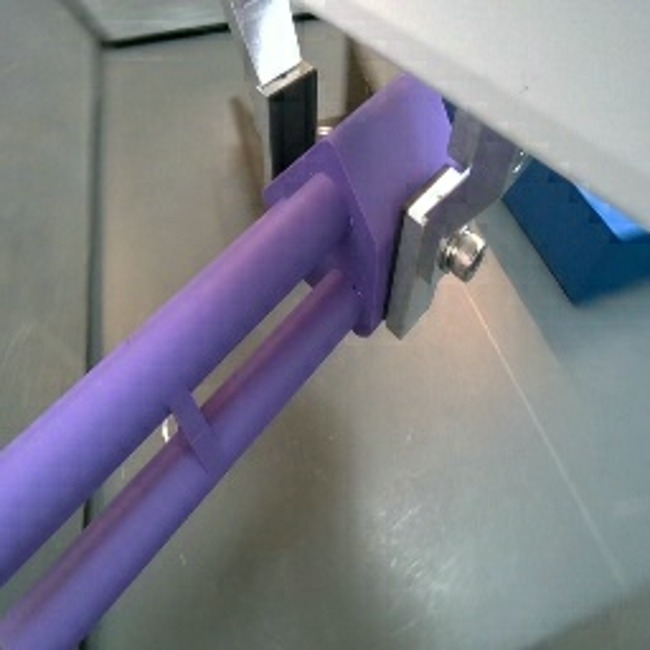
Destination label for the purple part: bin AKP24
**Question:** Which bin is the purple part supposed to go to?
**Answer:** The purple part should go to bin AKP24.

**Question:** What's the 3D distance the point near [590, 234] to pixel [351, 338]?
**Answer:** They're about 6.4 in apart.

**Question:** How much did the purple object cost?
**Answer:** Can't tell from the photo.

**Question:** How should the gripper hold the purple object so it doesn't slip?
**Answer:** Firmly, by the flat sides of its block.

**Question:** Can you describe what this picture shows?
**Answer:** Metal gripper jaws are around the block-shaped end of a purple object with two parallel rods, above a grey surface with part of a blue object off to the right.

